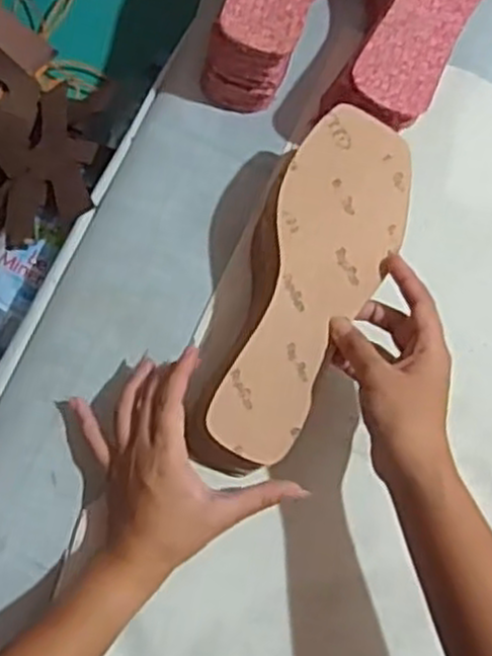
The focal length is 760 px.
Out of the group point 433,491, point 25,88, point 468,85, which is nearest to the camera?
point 433,491

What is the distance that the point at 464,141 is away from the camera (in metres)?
0.626

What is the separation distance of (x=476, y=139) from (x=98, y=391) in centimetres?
36.4

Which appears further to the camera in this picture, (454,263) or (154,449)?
(454,263)

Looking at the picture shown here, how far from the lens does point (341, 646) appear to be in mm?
498

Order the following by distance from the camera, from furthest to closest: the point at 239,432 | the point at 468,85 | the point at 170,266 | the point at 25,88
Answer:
1. the point at 25,88
2. the point at 468,85
3. the point at 170,266
4. the point at 239,432

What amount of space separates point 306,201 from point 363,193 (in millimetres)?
40

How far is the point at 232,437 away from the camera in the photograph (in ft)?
1.593

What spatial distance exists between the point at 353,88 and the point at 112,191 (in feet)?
0.644

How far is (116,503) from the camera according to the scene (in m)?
0.479

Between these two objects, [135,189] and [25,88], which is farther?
[25,88]

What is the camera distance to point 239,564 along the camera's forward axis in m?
0.502

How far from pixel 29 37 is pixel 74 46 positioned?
0.213 metres

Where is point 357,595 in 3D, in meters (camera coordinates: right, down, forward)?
(0.073, 0.178, 0.508)

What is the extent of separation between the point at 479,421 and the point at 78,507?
0.957 feet

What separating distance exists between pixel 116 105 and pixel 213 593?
411mm

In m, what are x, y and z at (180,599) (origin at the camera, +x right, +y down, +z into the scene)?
(-0.043, 0.177, 0.489)

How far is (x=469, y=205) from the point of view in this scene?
61.4 cm

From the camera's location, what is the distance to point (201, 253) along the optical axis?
57.2cm

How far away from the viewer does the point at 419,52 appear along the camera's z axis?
55.2 cm

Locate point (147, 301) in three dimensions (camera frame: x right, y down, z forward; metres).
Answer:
(-0.074, -0.020, 0.555)

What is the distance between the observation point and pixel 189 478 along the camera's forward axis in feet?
1.514

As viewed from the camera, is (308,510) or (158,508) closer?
(158,508)
